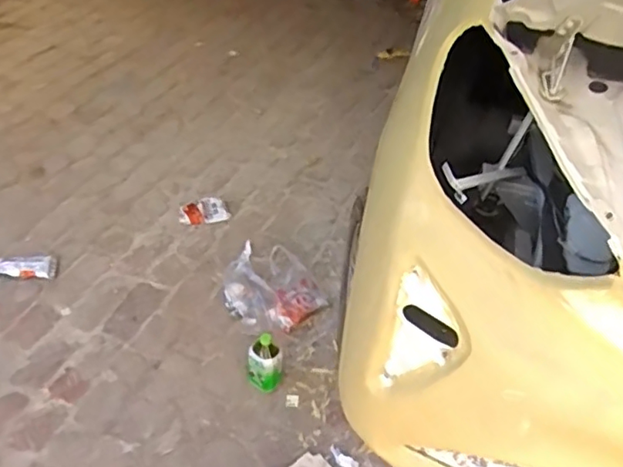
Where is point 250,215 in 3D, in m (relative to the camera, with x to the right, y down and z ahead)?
(-0.231, -0.068, 2.188)

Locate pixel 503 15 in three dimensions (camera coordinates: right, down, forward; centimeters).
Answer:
(36.2, -41.3, 109.8)

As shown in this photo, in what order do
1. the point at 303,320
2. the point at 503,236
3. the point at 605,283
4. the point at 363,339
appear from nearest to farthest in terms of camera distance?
the point at 605,283 → the point at 363,339 → the point at 503,236 → the point at 303,320

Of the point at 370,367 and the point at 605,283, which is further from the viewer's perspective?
the point at 370,367

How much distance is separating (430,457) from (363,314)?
325 millimetres

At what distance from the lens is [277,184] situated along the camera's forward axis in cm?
232.1

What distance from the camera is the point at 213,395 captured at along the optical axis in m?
1.63

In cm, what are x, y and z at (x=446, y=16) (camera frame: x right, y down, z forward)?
(28.2, -45.2, 121.1)

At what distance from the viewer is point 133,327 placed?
1833mm

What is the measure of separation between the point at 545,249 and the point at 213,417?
3.223ft

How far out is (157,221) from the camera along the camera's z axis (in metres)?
2.13

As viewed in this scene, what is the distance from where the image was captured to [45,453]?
4.923 feet

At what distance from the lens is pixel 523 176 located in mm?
1315

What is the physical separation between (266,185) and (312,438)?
1038 millimetres

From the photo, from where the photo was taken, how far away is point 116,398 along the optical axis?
1.62 meters

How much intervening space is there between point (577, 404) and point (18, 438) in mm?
1357

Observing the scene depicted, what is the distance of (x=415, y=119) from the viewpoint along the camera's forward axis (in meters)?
1.16

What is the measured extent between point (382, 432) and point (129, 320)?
0.96m

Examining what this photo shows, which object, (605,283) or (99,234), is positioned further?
(99,234)

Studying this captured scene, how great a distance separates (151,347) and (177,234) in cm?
47.6

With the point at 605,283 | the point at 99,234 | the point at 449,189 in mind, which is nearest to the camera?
the point at 605,283

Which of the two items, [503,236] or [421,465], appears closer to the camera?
[421,465]

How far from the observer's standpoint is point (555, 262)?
3.731 feet
